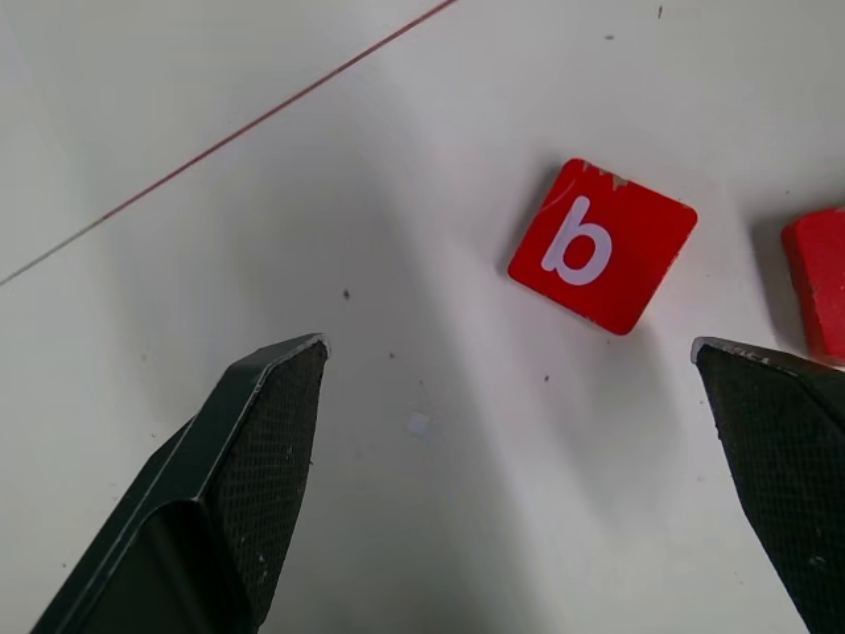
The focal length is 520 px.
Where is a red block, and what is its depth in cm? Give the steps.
Location: (602, 241)
Edge pixels: (568, 307), (635, 184)
Span in the image = sqrt((635 - 568)**2 + (307 - 184)**2) = 140 px
True span ~ 3.1 cm
Depth = focal length * true span / span in the image = 520 * 3.1 / 140 = 11.5 cm
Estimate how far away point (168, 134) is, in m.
0.158
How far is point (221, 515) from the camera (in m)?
0.061
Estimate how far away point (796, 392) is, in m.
0.070
